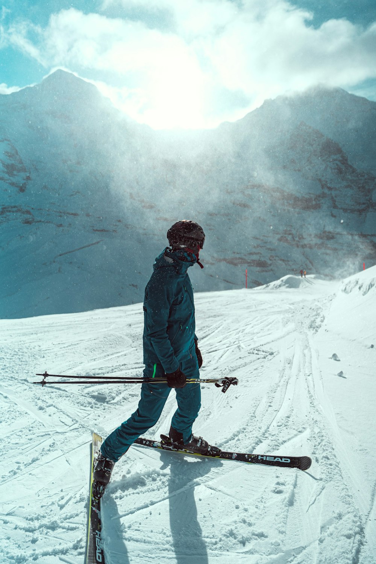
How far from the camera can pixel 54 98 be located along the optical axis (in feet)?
158

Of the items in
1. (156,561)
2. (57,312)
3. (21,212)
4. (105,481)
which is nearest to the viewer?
(156,561)

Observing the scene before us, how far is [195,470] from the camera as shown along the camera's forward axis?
2.57m

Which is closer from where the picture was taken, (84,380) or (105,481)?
(105,481)

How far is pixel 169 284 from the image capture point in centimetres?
221

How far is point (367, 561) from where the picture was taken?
176 cm

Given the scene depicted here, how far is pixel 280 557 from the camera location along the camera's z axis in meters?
1.79

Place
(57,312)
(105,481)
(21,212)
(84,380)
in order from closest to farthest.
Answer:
(105,481) < (84,380) < (57,312) < (21,212)

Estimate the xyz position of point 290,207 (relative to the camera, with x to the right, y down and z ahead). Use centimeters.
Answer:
(1550, -1129, 4572)

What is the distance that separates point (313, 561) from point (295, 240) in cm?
4374

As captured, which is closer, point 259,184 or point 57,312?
point 57,312

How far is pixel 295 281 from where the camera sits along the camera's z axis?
18062 millimetres

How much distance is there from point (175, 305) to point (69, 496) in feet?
5.21

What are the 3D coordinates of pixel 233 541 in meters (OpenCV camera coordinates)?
(0.29, 1.64, 1.92)

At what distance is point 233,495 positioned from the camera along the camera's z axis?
2.29 meters

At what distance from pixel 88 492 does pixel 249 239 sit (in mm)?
39776

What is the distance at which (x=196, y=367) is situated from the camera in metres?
2.60

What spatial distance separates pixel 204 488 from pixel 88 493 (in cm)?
87

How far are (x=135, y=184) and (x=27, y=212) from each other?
14.1 metres

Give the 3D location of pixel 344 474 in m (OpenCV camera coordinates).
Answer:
(1.27, 1.55, 2.44)

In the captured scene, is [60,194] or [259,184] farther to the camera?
[259,184]

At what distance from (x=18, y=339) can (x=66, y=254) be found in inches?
905

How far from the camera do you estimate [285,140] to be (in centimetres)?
5353
